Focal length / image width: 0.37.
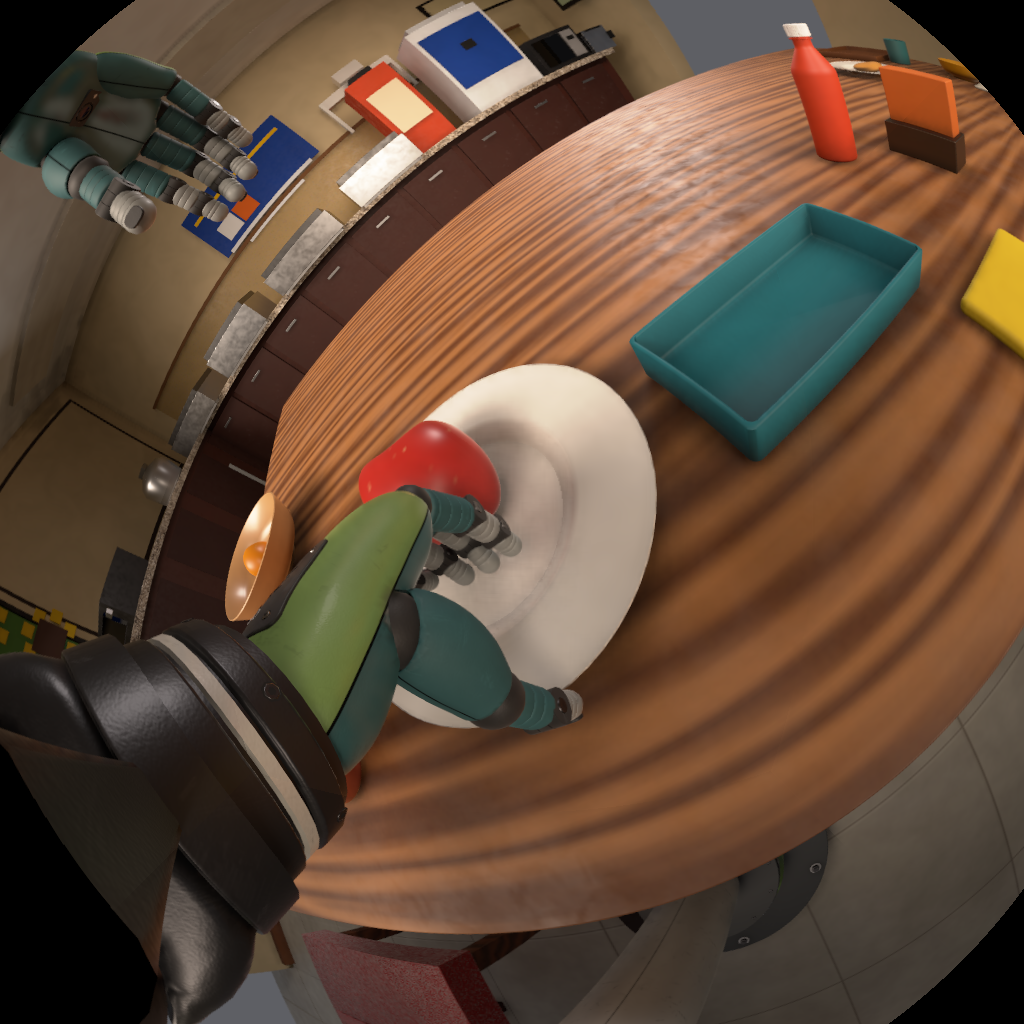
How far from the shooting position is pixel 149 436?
2.89m

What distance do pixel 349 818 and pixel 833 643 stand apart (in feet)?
1.25

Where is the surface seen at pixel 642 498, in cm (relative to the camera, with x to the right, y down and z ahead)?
(6.9, -0.7, 19.5)

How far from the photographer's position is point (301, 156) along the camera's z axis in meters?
1.89

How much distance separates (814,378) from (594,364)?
0.563 feet

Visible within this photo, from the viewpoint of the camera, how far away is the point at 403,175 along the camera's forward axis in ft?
5.83

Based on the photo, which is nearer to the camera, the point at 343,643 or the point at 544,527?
the point at 343,643

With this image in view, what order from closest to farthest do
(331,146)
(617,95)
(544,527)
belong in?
1. (544,527)
2. (617,95)
3. (331,146)

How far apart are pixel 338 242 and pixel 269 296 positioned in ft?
4.14

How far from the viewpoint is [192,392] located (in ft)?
6.87

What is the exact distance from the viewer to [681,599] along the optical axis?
0.18 m

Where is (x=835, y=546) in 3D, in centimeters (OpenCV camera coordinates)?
(15.7, 1.7, 13.9)

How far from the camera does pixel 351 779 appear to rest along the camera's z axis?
24.4 centimetres

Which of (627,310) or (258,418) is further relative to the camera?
(258,418)

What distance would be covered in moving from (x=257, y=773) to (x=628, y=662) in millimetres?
178

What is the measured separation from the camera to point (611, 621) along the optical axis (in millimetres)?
178

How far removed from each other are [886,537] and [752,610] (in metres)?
0.08

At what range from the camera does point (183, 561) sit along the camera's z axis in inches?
67.87

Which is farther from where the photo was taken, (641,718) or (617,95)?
(617,95)

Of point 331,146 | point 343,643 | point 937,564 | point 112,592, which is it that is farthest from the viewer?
point 331,146

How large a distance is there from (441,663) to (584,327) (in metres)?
0.31

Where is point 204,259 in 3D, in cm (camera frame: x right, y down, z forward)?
(-283.5, -232.8, 216.2)

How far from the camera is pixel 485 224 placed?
63.0 cm
